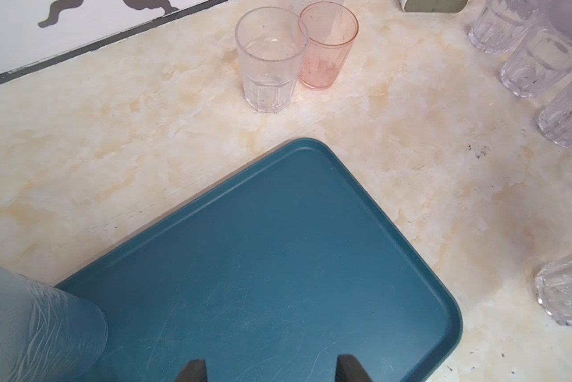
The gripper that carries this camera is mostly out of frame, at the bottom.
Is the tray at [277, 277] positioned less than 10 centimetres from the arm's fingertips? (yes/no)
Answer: no
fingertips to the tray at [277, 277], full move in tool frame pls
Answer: right 1.2 centimetres; down 11.7 centimetres; forward 18.9 centimetres
